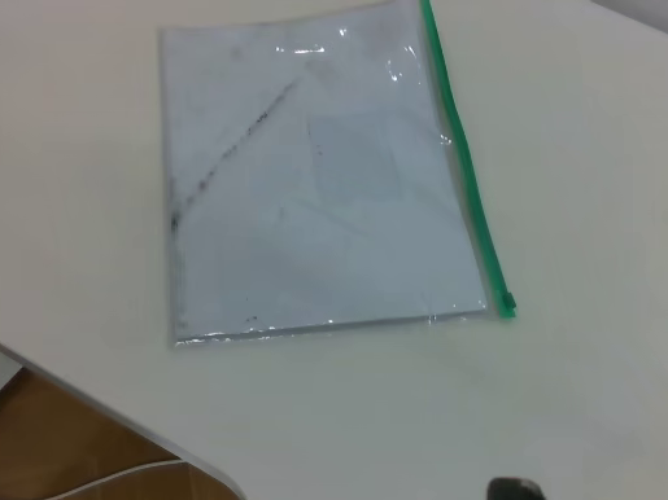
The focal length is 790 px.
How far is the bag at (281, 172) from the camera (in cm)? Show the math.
Physical span ~ 23.6 cm
Endpoints: (166, 181), (471, 158)
Span in the image = sqrt((471 - 166)**2 + (181 - 158)**2) = 306 px
Depth = focal length * physical span / span in the image = 790 * 23.6 / 306 = 60.9 cm
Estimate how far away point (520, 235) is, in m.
0.59
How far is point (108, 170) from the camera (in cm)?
59.0
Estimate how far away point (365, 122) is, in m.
0.64
